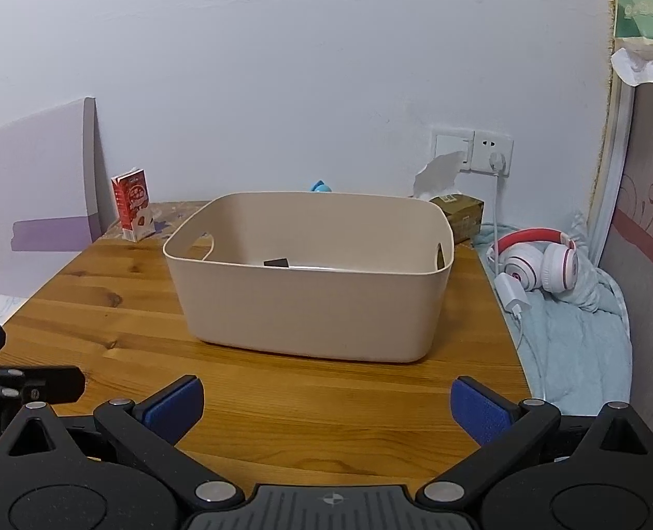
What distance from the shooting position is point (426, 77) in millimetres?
686

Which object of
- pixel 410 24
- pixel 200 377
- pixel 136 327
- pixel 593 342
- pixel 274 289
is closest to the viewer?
pixel 274 289

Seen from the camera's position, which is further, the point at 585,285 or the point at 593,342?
the point at 585,285

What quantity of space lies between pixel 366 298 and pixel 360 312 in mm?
18

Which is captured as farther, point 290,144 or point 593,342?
point 290,144

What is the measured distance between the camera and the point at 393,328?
1.182 feet

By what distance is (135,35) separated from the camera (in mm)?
693

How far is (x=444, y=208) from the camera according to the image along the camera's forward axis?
61.4 cm

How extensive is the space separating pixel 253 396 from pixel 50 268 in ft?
2.94

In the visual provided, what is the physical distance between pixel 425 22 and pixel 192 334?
68.5 cm

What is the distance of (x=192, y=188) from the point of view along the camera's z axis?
870mm

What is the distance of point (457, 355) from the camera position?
405 millimetres

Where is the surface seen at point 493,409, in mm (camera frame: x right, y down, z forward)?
(49, 42, 100)

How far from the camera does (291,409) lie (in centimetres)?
34.7

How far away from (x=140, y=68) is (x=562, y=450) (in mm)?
959

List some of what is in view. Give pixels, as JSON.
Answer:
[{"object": "gold tissue box", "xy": [457, 215]}]

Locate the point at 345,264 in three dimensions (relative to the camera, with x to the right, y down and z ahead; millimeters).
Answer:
(28, -1, 553)

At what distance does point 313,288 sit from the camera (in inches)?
13.52
